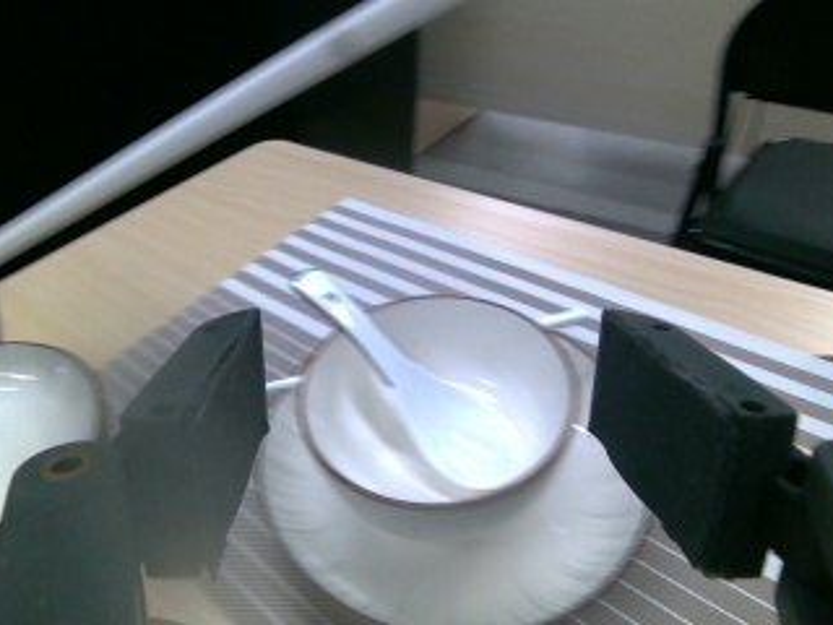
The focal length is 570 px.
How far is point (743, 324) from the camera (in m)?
0.35
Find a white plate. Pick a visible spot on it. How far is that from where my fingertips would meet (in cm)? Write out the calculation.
Where the fingertips would meet: pixel (425, 344), depth: about 11.2 cm
White plate: pixel (506, 558), depth: about 24.5 cm
Forward = object depth - fingertip depth = 24.5 - 11.2 = 13.3 cm
Right of the fingertips: about 4.6 cm
Down from the fingertips: about 10.1 cm
Total distance = sqrt(forward^2 + right^2 + down^2) = sqrt(13.3^2 + 4.6^2 + 10.1^2) = 17.3 cm
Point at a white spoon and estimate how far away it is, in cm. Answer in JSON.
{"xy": [462, 430], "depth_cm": 25.8}
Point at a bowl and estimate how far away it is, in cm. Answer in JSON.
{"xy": [477, 342], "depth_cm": 27.5}
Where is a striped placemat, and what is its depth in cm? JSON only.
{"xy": [396, 256], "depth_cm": 43.7}
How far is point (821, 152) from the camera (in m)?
0.93
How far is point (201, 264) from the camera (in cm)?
45.4
